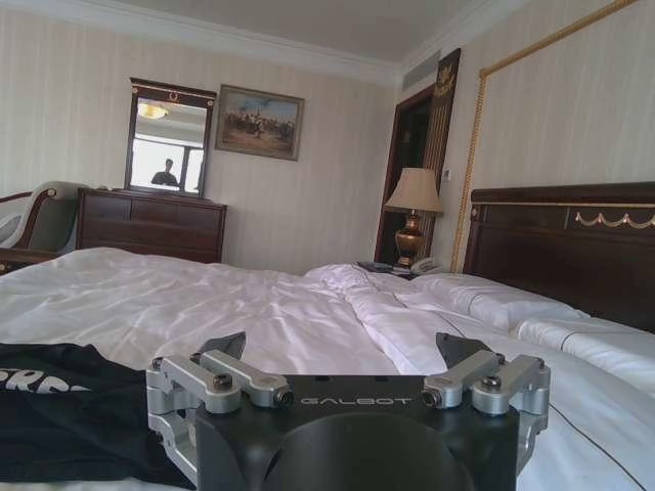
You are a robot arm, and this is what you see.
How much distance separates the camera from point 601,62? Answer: I'd say 67.8 in.
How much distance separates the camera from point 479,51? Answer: I'd say 105.0 in.
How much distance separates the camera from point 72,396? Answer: I'd say 22.3 in.
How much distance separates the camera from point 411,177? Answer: I'd say 109.3 in.
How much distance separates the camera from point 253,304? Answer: I'd say 50.9 in.
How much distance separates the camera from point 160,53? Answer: I'd say 139.5 in.
